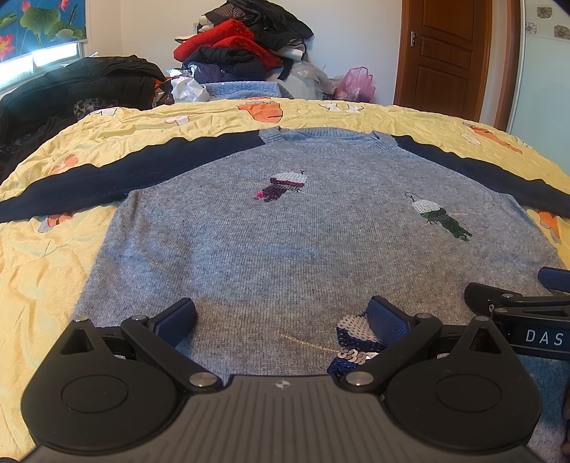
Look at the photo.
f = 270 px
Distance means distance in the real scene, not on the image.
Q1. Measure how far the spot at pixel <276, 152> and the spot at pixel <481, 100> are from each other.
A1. Looks like 260.8 centimeters.

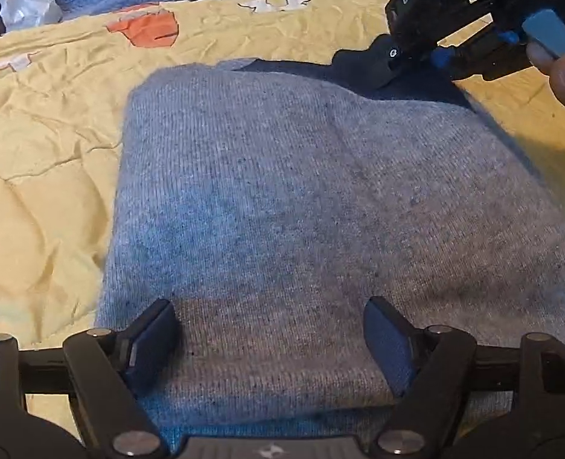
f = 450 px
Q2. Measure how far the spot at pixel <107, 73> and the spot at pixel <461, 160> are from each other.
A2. Looks like 33.7 centimeters.

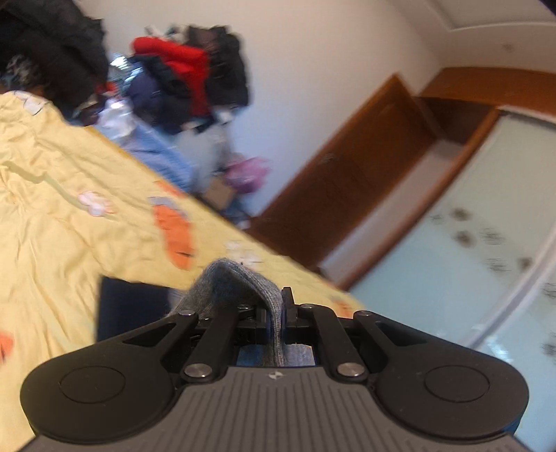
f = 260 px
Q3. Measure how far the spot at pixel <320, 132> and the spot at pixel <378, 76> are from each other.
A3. Looks like 84.6 centimeters.

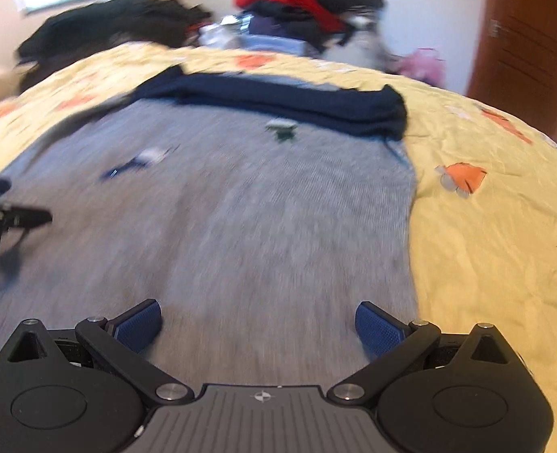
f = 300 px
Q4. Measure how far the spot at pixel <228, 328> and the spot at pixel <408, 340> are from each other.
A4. Looks like 8.8 centimeters.

